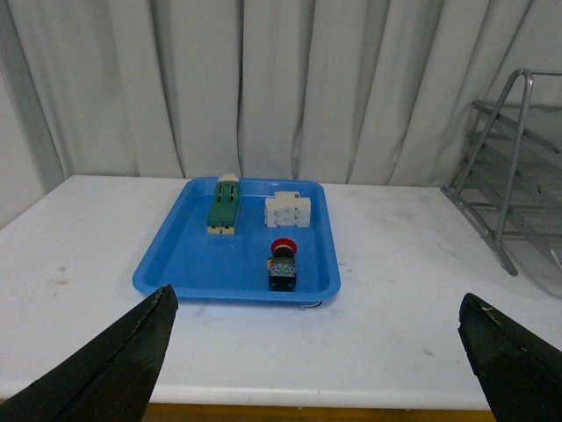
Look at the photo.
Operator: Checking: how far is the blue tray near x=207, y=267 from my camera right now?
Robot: about 0.506 metres
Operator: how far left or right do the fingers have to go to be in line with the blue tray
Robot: 0.114 metres left
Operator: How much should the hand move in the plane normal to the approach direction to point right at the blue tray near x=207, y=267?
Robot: 0.114 metres left, then 0.247 metres down
